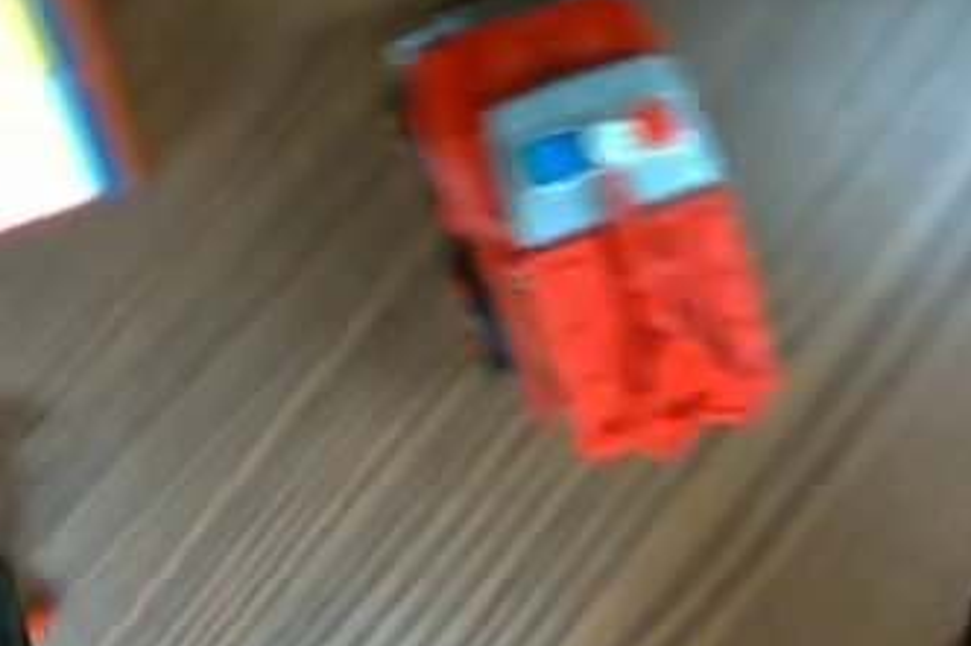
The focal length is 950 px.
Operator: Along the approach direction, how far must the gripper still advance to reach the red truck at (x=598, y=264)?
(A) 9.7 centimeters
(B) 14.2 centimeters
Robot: (A)
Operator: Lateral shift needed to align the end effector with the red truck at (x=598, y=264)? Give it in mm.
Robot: 18 millimeters right
